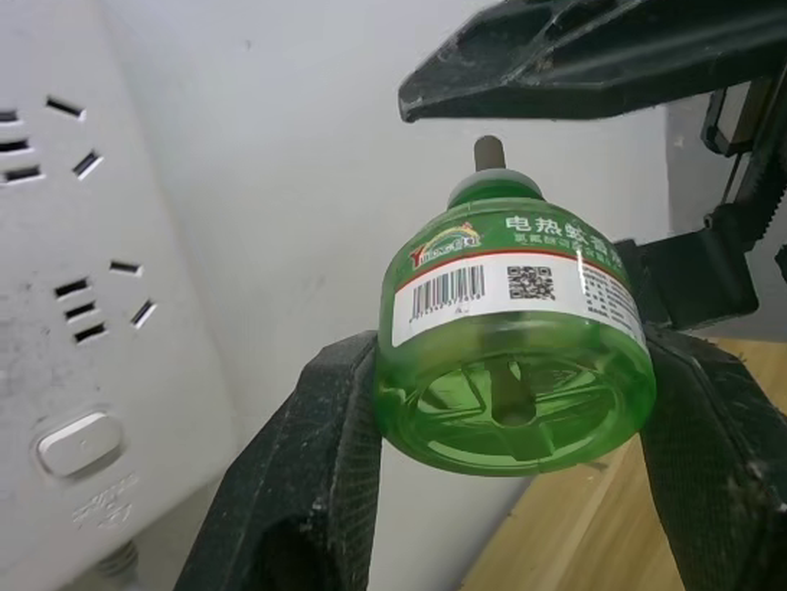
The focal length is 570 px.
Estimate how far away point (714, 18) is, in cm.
7.2
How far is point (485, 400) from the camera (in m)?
0.082
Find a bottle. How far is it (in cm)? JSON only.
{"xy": [513, 372], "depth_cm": 7.7}
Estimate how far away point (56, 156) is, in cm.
12.7
